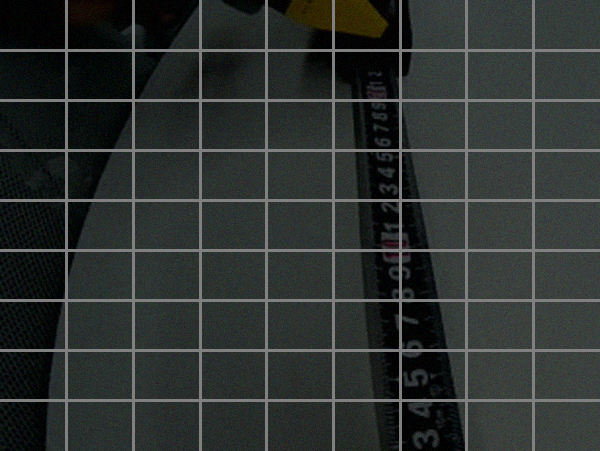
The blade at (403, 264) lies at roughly 143 millimeters from the camera.
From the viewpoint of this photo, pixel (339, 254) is 168 millimeters away.
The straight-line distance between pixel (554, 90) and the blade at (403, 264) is 144 millimeters.
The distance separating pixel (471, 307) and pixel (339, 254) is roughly 57 millimeters.
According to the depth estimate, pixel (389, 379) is 121 millimeters from the camera.
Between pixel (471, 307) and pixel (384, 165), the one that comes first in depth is pixel (471, 307).
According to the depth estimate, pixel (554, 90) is 192 millimeters from the camera.
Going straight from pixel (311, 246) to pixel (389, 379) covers 70 millimeters.
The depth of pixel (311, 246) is 175 millimeters.
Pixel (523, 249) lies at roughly 144 millimeters from the camera.
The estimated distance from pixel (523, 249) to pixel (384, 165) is 67 millimeters.
